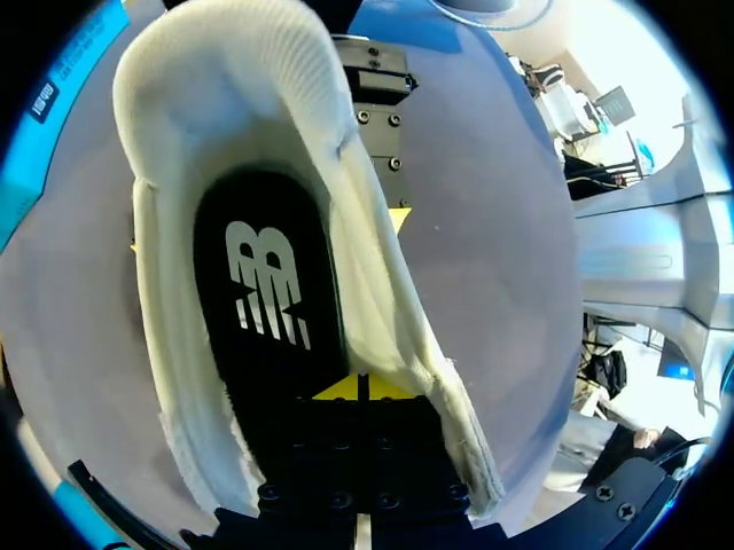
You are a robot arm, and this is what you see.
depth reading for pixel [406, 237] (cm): 15.5
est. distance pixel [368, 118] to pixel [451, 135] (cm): 12.4
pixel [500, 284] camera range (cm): 18.0
